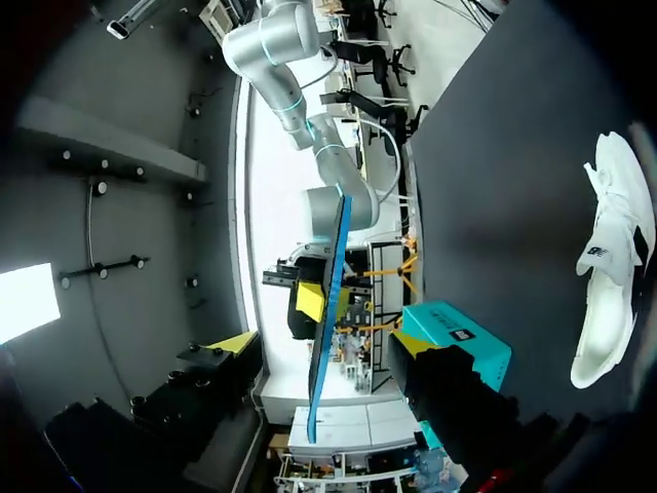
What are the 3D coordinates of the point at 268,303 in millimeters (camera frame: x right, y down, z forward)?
(-960, 855, 3451)

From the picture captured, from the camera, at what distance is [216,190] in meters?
2.92

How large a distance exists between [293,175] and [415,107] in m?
2.07

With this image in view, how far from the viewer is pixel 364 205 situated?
411 mm

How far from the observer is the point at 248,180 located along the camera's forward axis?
10.750 feet

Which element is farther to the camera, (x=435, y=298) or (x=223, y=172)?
(x=223, y=172)

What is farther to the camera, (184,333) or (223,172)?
(223,172)

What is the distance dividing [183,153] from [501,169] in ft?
11.97

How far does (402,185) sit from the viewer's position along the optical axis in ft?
10.14

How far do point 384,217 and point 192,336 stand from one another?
3.47 metres

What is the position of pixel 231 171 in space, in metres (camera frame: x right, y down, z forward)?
(-1.418, -1.212, 2.869)

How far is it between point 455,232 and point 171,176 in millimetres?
2942

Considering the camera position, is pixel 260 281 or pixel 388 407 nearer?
pixel 388 407

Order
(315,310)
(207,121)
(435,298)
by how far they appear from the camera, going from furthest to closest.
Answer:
1. (207,121)
2. (435,298)
3. (315,310)

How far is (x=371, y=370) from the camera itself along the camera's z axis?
284.1cm

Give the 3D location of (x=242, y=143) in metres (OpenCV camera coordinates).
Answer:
(-1.281, -1.669, 2.857)

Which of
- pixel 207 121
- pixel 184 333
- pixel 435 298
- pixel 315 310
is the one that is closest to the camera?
pixel 315 310

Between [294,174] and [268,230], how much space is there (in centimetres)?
97.3

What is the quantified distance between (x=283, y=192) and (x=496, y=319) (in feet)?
10.63

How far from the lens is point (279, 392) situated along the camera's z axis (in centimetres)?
303.7

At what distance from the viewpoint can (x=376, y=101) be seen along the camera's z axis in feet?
8.85

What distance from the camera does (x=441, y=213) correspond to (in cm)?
67.1

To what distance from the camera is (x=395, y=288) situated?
328.6 centimetres
